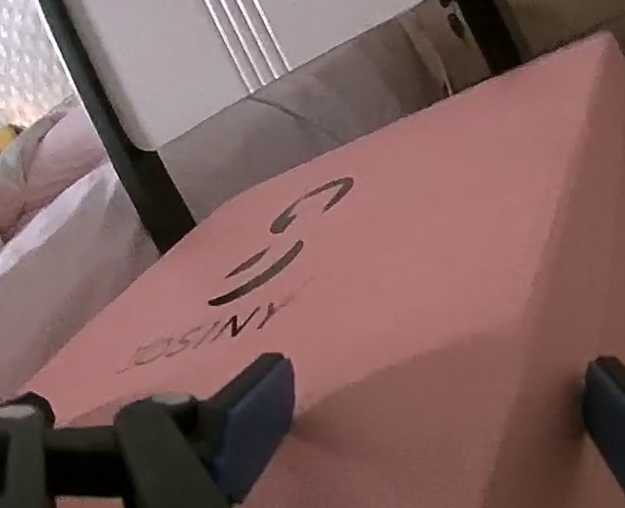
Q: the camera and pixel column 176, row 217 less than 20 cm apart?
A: no
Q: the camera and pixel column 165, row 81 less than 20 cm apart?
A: no
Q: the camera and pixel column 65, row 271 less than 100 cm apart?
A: yes
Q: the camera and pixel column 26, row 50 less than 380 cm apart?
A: yes
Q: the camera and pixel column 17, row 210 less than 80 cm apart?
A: no
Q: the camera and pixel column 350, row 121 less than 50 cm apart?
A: no
